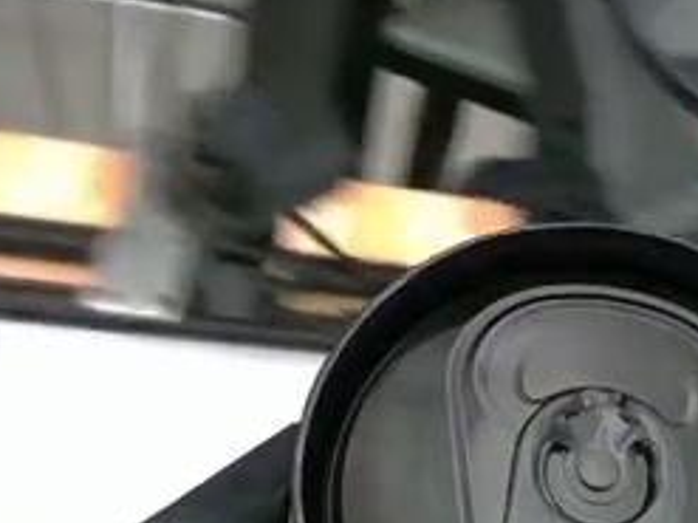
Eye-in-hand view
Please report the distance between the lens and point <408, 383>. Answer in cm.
Somewhere near 9.1 cm.
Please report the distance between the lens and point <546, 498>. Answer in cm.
Somewhere near 8.2 cm.
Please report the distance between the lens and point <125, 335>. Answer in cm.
Somewhere near 56.7 cm.
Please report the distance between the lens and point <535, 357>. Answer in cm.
Somewhere near 8.9 cm.
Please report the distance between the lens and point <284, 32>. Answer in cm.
Somewhere near 46.1 cm.
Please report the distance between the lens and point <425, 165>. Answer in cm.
Somewhere near 82.8 cm.
